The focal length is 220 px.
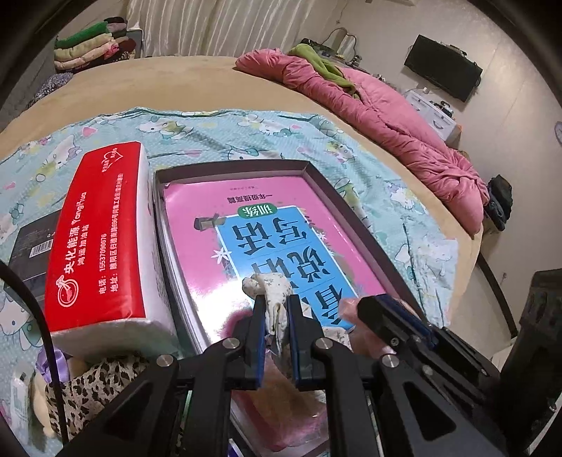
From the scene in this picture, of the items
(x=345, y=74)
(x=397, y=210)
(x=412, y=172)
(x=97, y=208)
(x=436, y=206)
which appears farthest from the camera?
(x=345, y=74)

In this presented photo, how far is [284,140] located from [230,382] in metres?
0.437

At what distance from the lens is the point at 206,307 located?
17.1cm

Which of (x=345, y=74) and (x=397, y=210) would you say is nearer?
(x=397, y=210)

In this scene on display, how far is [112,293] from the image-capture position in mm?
80

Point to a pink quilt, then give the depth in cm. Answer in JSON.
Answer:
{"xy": [368, 98], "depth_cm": 72.3}

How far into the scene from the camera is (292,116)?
0.513m

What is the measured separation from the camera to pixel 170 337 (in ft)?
0.373

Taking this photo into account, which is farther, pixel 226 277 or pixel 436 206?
pixel 436 206

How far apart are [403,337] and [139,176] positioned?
21.6 cm

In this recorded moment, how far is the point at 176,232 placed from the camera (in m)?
0.201

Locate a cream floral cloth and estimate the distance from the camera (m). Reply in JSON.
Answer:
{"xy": [270, 288], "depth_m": 0.121}

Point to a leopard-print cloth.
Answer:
(87, 390)

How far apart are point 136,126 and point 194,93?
25.8 cm

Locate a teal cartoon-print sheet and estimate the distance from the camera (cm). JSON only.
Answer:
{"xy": [211, 137], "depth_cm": 33.4}

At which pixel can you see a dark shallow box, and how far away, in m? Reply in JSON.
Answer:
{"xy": [350, 218], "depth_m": 0.278}

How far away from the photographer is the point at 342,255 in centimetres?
26.0

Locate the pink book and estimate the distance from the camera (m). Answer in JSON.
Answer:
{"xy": [211, 238], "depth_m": 0.212}

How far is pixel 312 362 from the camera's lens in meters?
0.072

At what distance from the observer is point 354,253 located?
0.270m

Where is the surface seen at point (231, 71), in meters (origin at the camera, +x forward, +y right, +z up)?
(0.761, -0.227, 0.827)

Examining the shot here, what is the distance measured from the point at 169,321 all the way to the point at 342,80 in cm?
108.1

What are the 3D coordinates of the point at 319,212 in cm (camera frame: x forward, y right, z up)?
(29.3, 5.6, 4.6)
